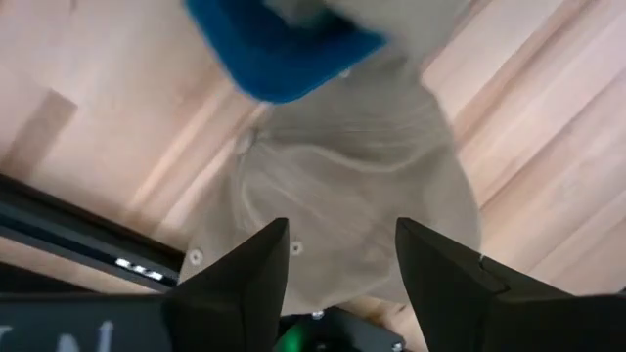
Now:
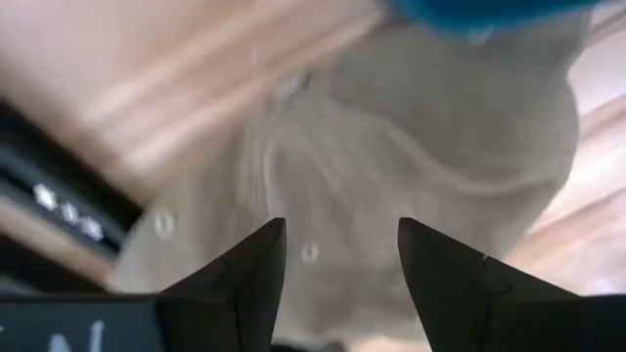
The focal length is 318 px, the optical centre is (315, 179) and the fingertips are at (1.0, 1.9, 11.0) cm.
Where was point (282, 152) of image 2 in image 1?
[252, 188]
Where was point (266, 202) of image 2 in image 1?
[254, 223]
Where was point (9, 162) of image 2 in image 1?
[95, 248]
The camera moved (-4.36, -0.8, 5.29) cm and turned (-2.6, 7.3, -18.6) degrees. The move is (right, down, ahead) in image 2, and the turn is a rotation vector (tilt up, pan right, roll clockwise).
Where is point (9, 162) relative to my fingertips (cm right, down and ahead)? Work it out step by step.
In image 1: (95, 248)
Lens distortion: small, but there's too little parallax to triangulate reliably
Estimated depth ≈ 12.7 cm
Right of the camera ≈ -12.4 cm
Down from the camera ≈ -0.7 cm
Offset = (right, down, depth) − fingertips = (-12.4, -0.7, 12.7) − (1.0, 1.9, 11.0) = (-13.4, -2.6, 1.7) cm
Between the fingers? no
